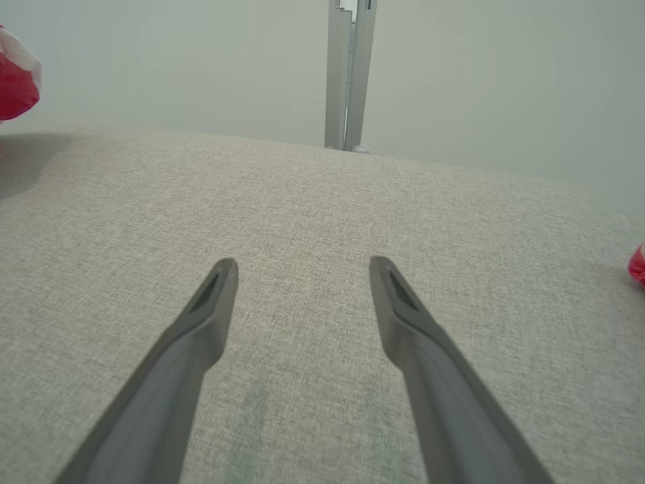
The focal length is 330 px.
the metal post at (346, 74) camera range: 544 mm.
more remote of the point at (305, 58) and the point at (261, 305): The point at (305, 58).
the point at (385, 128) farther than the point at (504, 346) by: 440 mm.
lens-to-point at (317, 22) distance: 499 mm.
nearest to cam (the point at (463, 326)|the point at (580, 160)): The point at (463, 326).
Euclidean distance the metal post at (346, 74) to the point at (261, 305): 490 mm.
